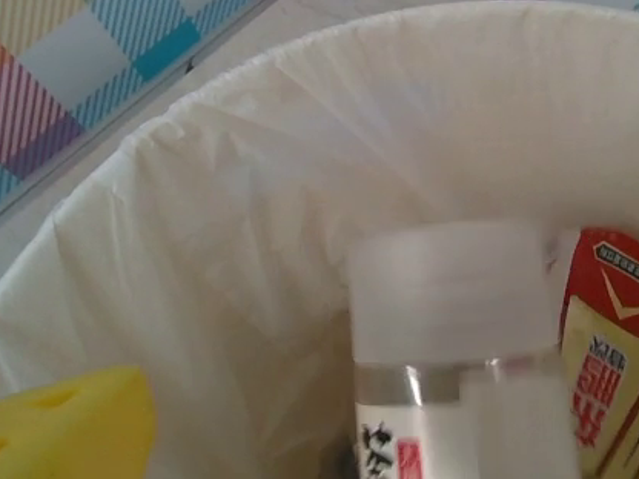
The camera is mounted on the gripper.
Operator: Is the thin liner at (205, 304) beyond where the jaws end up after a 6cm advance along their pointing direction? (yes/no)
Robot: Yes.
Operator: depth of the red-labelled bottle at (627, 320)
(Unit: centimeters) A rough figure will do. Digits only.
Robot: 24
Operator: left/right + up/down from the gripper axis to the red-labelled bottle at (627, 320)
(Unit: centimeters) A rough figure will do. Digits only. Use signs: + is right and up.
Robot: (9, -9)
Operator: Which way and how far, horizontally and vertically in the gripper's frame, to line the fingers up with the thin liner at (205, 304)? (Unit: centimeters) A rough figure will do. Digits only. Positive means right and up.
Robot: (-8, -8)
